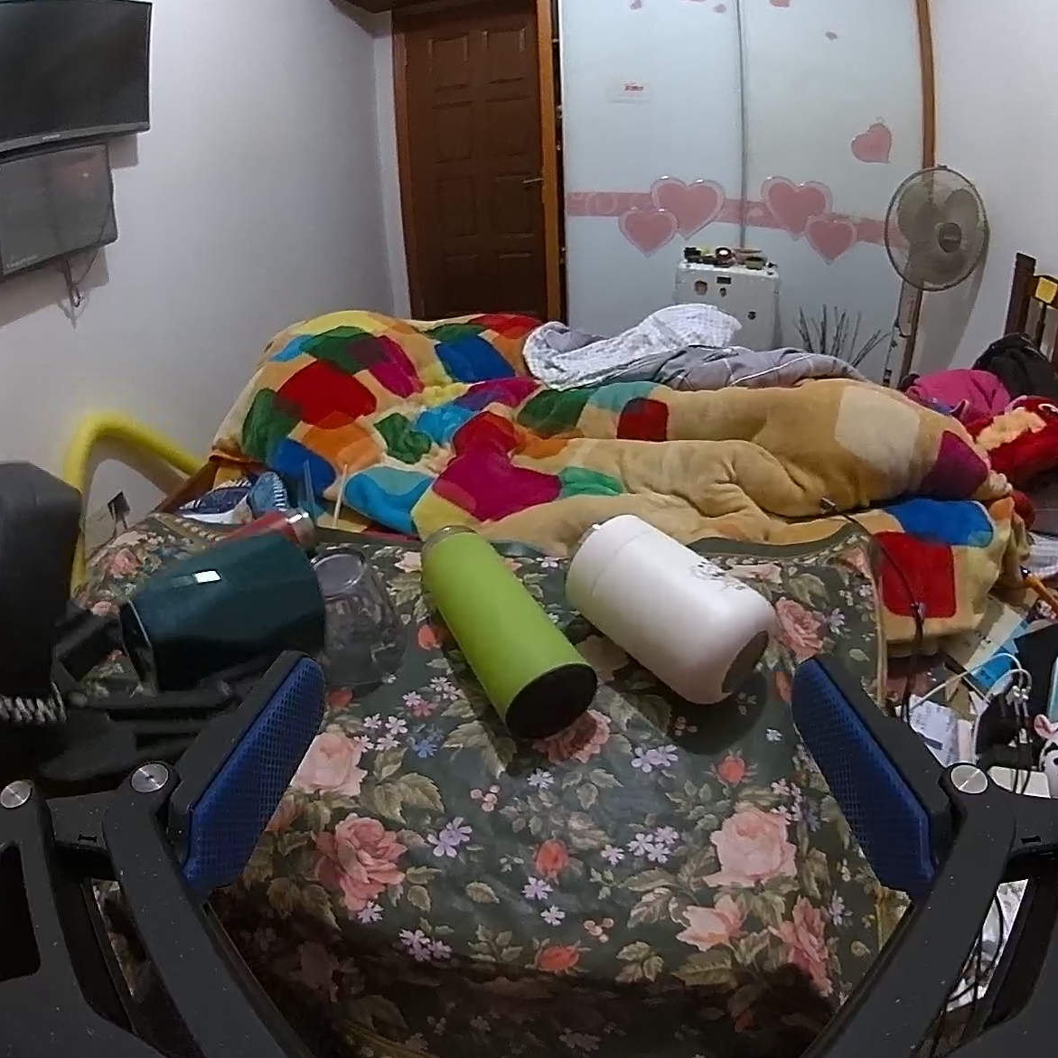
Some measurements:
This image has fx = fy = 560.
the green bottle est. width = 6cm
the floral cover-the cup closer to camera = the cup
the white flask or the patchwork blanket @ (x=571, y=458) farther away = the patchwork blanket
sensor-to-green bottle distance = 33cm
